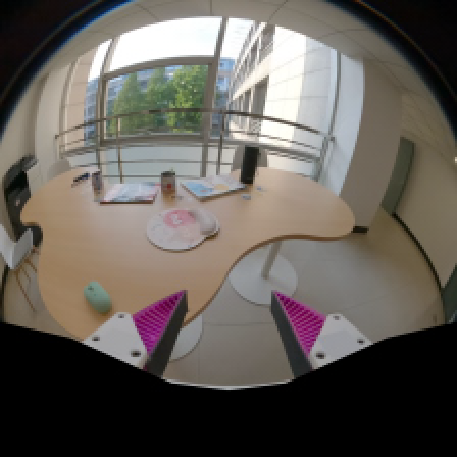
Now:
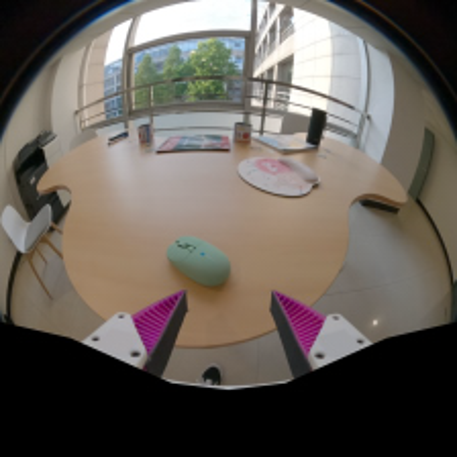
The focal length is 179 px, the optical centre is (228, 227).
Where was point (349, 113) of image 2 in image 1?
[312, 137]
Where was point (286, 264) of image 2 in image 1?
hidden
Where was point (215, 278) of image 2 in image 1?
[100, 309]
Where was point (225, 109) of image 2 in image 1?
[185, 142]
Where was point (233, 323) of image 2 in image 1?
hidden
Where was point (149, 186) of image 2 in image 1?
[87, 238]
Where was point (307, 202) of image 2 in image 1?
[190, 256]
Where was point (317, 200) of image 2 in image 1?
[203, 253]
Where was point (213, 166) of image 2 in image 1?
[132, 220]
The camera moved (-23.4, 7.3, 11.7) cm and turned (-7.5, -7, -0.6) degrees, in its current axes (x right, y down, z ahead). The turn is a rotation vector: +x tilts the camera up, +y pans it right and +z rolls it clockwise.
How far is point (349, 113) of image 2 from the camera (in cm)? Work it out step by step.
In image 1: (312, 137)
Lens distortion: too large to triangulate
Estimated depth ≈ 148.9 cm
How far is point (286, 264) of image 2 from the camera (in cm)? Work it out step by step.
In image 1: hidden, so can't triangulate
Estimated depth ≈ 27.1 cm
